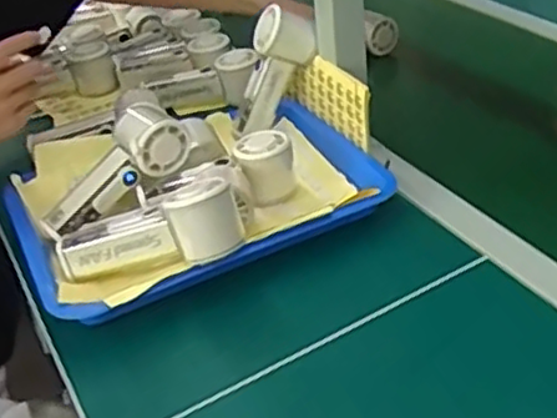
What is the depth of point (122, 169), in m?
0.72
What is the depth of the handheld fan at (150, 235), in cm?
65.7
